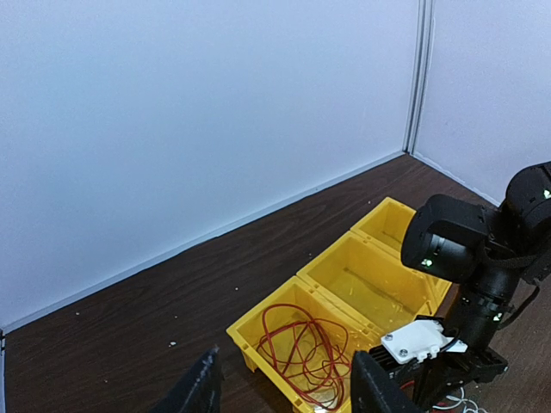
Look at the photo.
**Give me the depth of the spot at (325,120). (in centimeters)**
59.9 centimeters

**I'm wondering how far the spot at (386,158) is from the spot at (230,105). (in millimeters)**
477 millimeters

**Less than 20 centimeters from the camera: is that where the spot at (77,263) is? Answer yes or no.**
No

